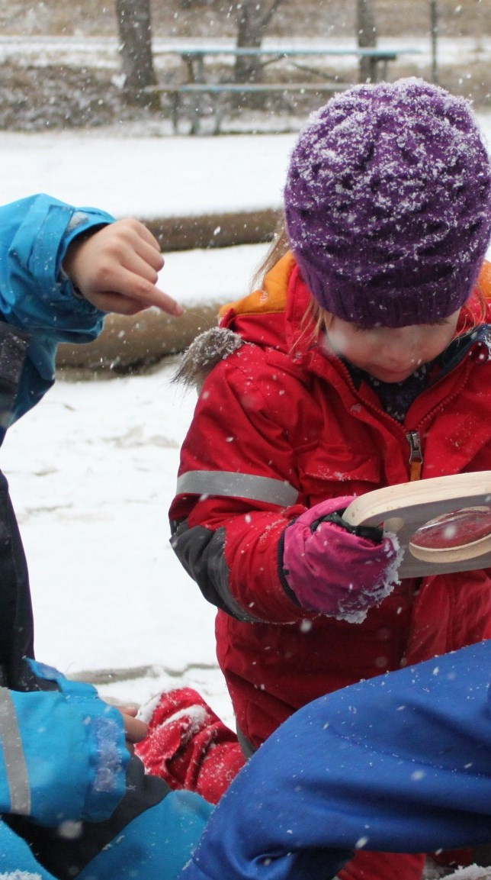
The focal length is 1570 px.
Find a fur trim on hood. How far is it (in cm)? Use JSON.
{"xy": [206, 356], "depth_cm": 157.4}
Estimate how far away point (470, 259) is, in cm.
143.4
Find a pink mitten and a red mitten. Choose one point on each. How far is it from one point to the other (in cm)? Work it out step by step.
Pink mitten: pixel (338, 562), depth ≈ 135.7 cm
Red mitten: pixel (189, 745), depth ≈ 178.9 cm
Offset across the image ≈ 28.1 cm
Depth offset = 178.9 - 135.7 = 43.2 cm
Straight-line distance = √(offset across the image² + depth offset²) = √(28.1² + 43.2²) = 51.5 cm
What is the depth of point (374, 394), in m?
1.547
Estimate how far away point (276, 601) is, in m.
1.450
